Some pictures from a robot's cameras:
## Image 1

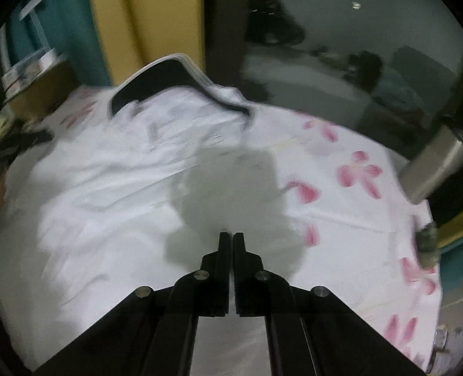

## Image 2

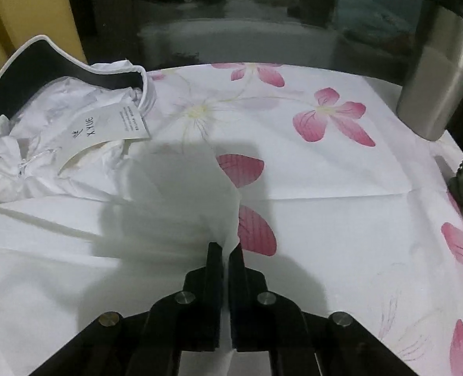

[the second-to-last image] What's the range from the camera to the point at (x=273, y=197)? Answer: Looking through the camera, the point at (x=273, y=197) is about 20.3 centimeters away.
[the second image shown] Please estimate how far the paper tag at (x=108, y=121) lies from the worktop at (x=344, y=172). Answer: The distance separating the paper tag at (x=108, y=121) and the worktop at (x=344, y=172) is roughly 19.4 centimeters.
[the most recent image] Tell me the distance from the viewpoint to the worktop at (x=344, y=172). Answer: From where the picture was taken, the worktop at (x=344, y=172) is about 16.9 centimeters away.
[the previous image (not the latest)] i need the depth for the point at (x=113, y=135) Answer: The range from the camera to the point at (x=113, y=135) is 23.6 centimeters.
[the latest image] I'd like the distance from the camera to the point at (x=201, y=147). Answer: The distance from the camera to the point at (x=201, y=147) is 18.7 centimeters.
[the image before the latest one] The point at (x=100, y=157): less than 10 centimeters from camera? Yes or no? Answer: No.
